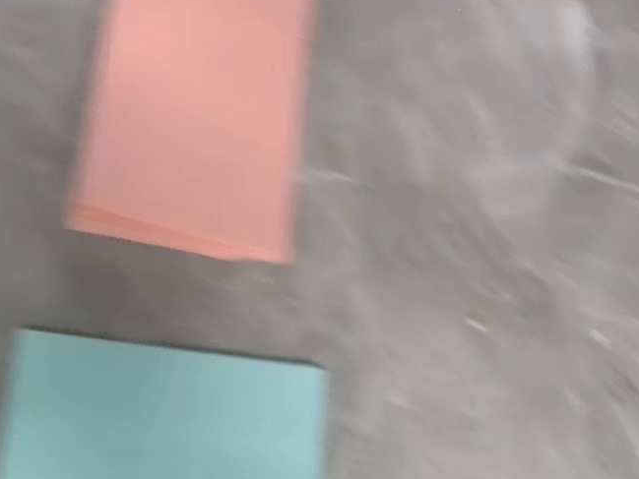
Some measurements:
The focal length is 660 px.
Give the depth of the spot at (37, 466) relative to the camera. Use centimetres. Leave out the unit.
14.1
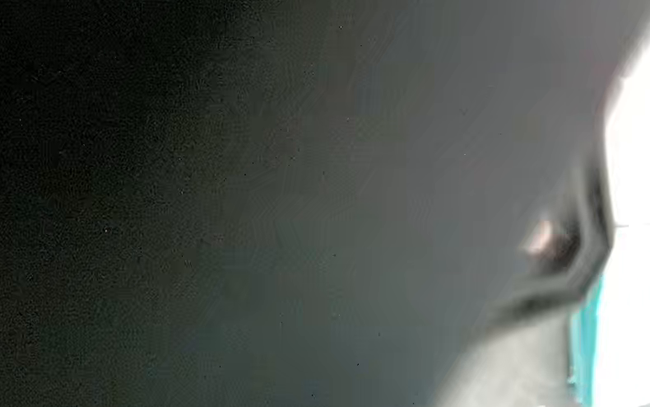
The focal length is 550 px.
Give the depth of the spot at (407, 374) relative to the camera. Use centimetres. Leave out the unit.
8.6
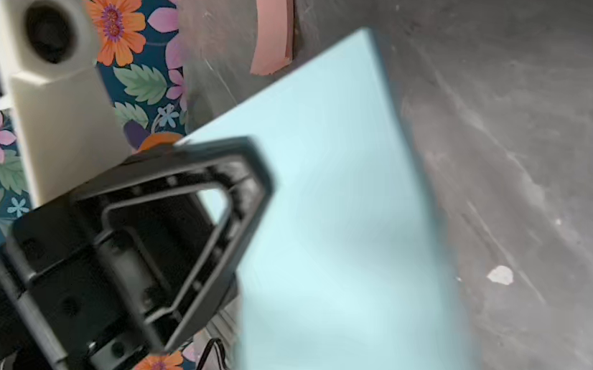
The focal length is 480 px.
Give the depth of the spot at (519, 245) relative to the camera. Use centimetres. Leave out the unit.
23.3
